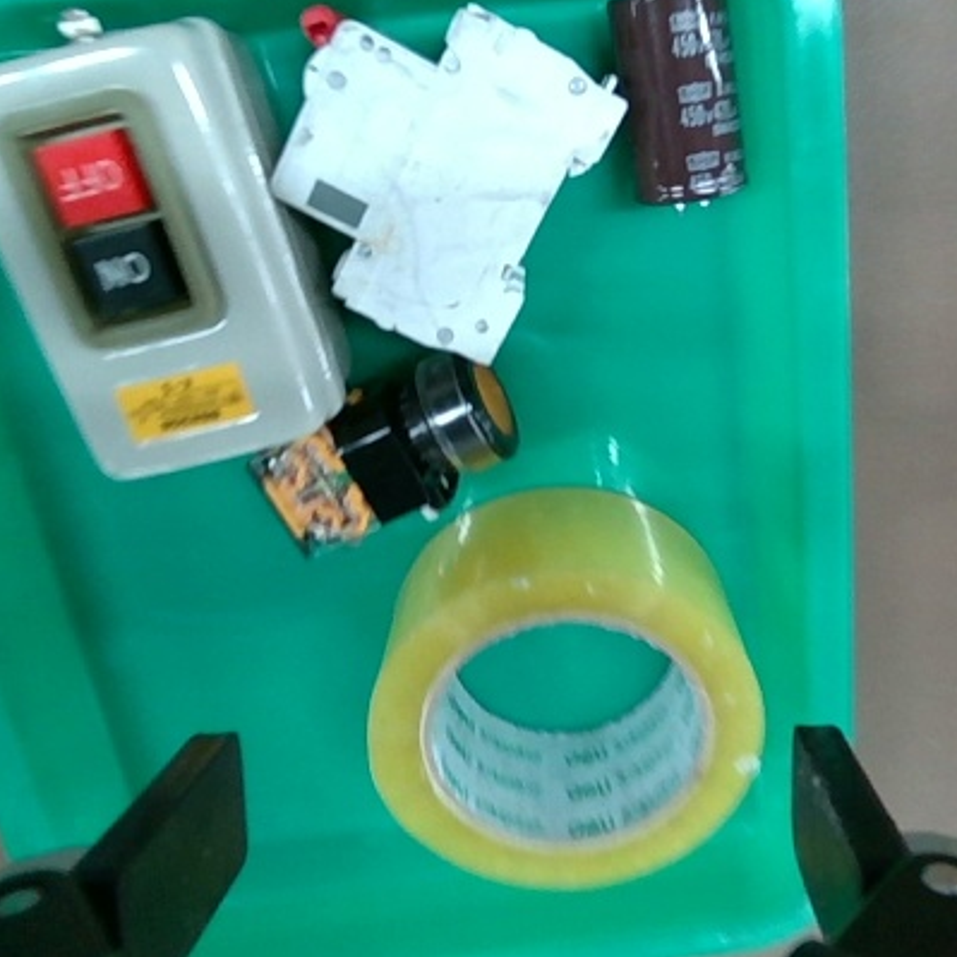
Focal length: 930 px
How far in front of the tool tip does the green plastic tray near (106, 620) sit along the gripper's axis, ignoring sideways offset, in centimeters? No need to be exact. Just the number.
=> 13
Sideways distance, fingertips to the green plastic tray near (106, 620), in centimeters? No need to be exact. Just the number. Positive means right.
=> -14
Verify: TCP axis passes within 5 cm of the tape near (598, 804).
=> No.
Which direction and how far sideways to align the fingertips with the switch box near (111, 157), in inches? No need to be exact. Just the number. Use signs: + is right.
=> -4
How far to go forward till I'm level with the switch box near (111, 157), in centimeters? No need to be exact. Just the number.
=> 4
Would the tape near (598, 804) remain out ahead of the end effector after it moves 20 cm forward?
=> No.
